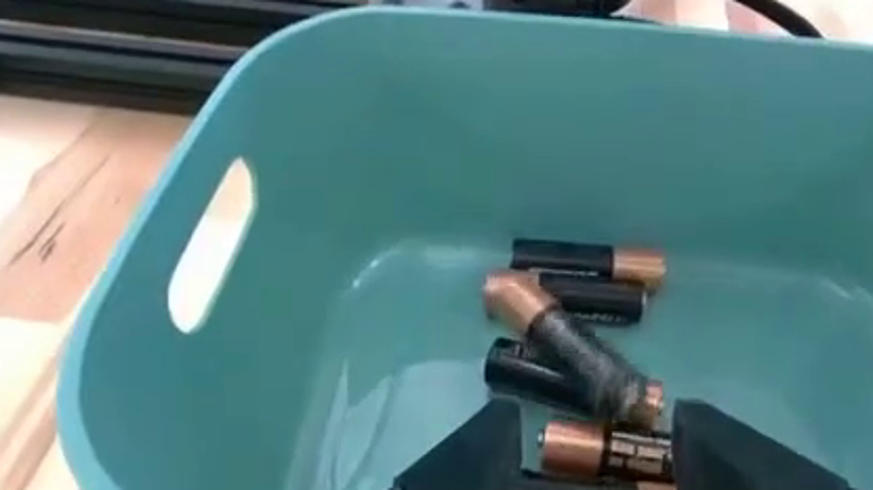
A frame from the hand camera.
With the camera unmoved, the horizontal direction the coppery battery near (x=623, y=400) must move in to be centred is left.
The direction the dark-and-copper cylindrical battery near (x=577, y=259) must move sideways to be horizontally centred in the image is left.
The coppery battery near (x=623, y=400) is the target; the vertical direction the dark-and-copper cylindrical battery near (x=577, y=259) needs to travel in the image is down.
